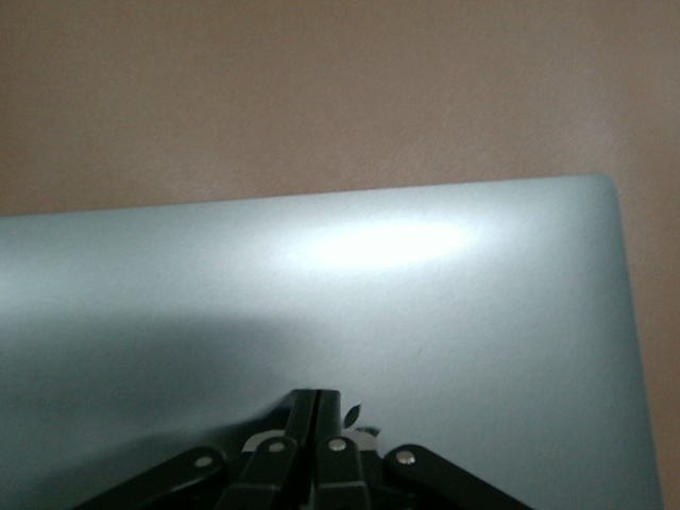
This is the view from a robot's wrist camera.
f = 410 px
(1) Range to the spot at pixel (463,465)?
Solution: ~17.6 centimeters
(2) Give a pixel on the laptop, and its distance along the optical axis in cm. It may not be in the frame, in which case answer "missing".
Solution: (446,319), 17.9 centimeters
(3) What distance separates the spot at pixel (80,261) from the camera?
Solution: ~14.8 centimeters
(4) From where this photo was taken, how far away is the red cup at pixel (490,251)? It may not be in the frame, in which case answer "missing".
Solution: missing
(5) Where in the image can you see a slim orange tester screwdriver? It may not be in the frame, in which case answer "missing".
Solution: missing
